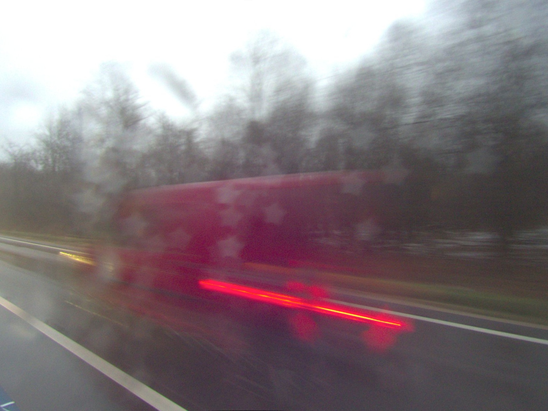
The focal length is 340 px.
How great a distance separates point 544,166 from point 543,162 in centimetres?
19

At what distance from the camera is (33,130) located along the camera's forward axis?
41.8m

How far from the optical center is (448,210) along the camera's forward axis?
2028 mm

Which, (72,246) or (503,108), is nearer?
(503,108)

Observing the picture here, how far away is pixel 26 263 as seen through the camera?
9523 millimetres

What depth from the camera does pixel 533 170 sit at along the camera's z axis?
10844 millimetres

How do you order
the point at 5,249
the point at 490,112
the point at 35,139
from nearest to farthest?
the point at 490,112, the point at 5,249, the point at 35,139

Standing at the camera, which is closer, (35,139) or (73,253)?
(73,253)

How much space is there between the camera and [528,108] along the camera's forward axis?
9.68 metres

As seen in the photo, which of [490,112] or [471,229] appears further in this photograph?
[490,112]

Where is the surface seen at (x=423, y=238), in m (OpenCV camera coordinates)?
(0.87, 0.18, 2.06)

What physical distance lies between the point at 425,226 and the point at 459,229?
0.17 m

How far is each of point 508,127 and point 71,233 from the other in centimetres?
2762

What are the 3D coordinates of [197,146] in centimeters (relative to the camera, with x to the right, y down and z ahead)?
(-689, -521, 3027)

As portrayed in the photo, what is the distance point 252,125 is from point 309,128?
40cm

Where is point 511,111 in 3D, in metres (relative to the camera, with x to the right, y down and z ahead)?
(7.61, -2.94, 11.58)

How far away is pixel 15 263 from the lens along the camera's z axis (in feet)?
30.5

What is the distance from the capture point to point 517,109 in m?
9.75

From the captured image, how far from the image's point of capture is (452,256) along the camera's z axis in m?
1.96

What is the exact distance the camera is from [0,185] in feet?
160

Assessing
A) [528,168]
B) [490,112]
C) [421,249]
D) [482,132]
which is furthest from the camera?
[482,132]

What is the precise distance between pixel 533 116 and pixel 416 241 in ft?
40.1

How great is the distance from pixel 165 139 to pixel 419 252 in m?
35.2
